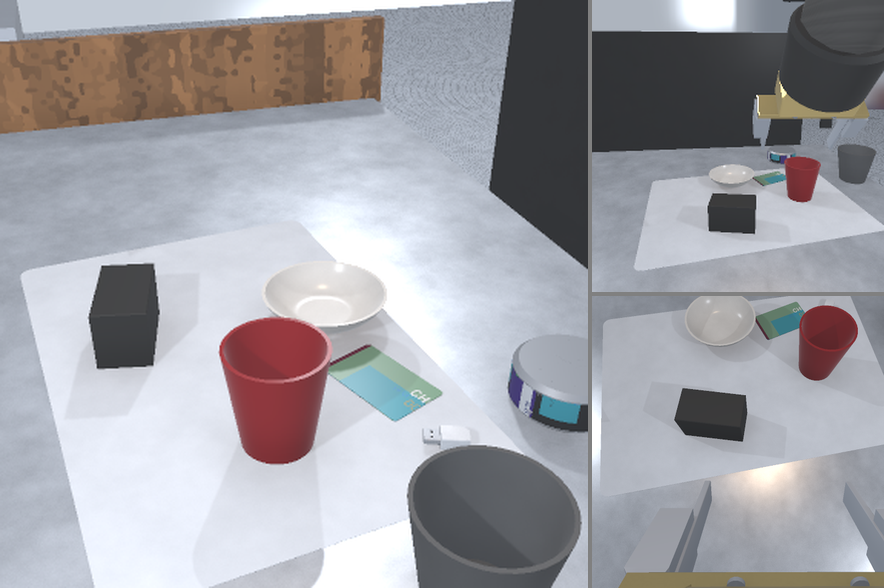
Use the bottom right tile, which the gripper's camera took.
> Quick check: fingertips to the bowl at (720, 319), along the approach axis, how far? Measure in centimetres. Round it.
About 35 cm, forward only.
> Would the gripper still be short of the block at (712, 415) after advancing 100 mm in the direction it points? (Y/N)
Y
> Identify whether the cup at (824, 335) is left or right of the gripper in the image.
Right, I think.
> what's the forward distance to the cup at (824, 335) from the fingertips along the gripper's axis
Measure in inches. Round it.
Close to 11 in.
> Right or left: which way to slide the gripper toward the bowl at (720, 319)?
Left, as far as I can tell.
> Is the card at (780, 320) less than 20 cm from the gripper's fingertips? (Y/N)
N
